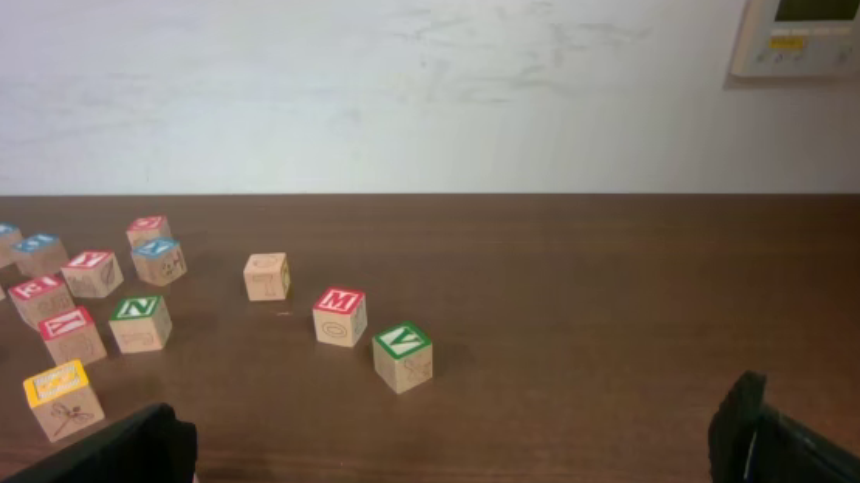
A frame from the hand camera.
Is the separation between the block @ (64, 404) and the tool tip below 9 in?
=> No.
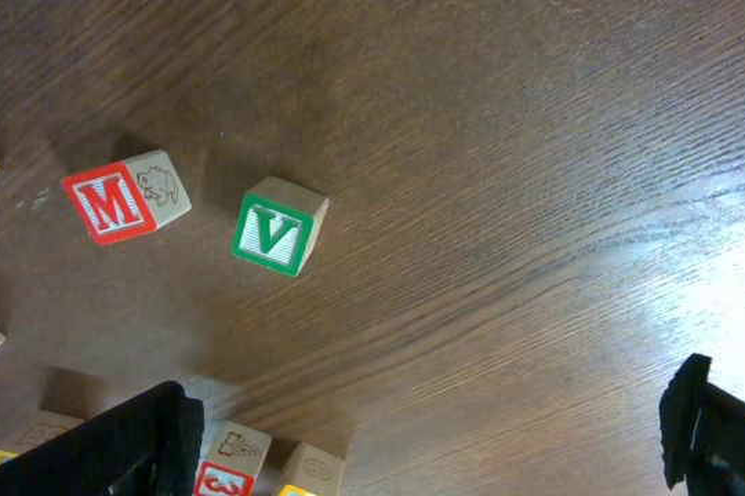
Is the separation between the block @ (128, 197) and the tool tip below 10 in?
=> Yes.
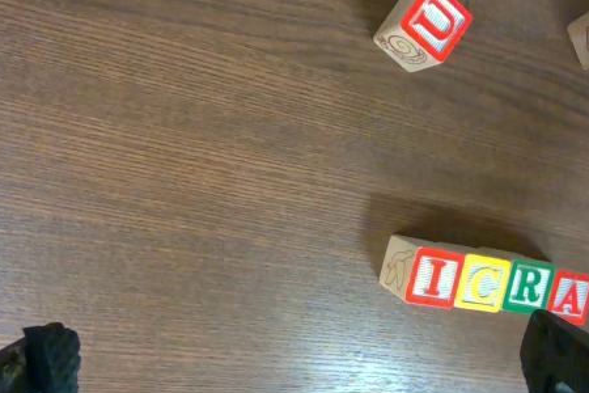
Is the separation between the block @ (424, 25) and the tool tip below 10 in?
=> Yes.
